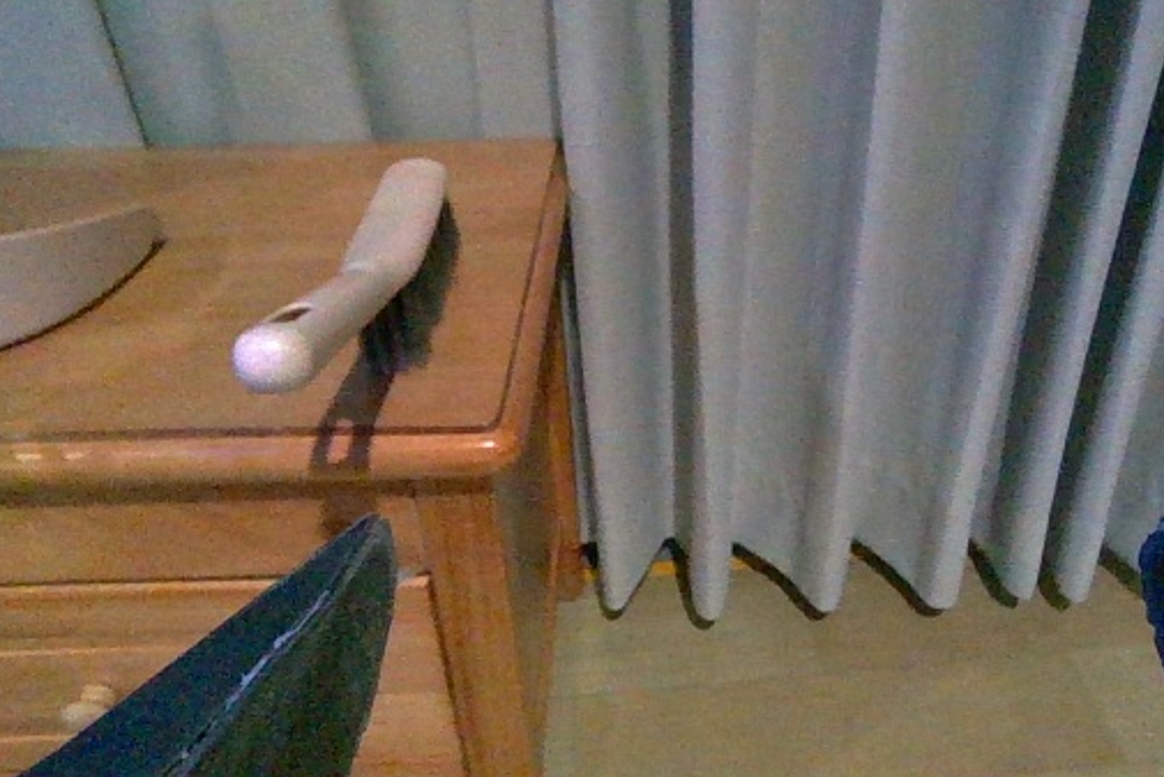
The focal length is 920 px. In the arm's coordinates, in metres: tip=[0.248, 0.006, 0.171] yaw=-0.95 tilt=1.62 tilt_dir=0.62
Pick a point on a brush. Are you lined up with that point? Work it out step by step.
Brush: pixel (356, 277)
Going straight down, the gripper lands: below the image
Error right in the image ≈ -0.153 m
Error up in the image ≈ 0.280 m
Image right, in the arm's axes = (cos(yaw), sin(yaw)) = (cos(-0.95), sin(-0.95)) = (0.582, -0.813)
Image up, in the arm's axes = (-sin(yaw), cos(yaw)) = (0.813, 0.582)
Move = error right * image right + error up * image up = -0.153 * (0.582, -0.813) + 0.280 * (0.813, 0.582) = (0.139, 0.287) m
Goal = tip + move = (0.248, 0.006) + (0.139, 0.287) = (0.387, 0.293) m
Length of the move = sqrt(0.139^2 + 0.287^2) = 0.319 m
Lined up (within 0.02 m)? 0.319 >= 0.02, so no
